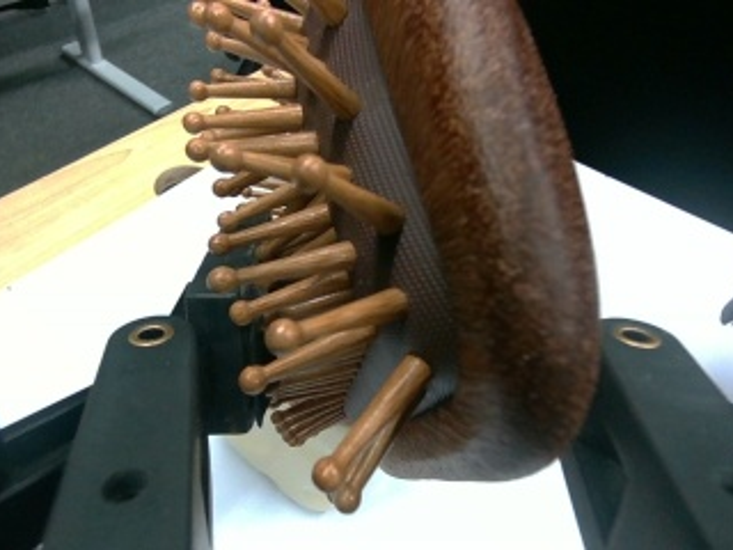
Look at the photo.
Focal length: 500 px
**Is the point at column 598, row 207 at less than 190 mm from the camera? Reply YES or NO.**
NO

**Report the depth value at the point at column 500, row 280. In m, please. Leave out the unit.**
0.060

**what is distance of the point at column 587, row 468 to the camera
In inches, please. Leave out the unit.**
3.1

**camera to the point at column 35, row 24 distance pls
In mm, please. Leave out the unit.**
1698

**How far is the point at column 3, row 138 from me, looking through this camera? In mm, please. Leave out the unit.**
1308

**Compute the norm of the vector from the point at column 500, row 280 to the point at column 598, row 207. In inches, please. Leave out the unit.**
16.4

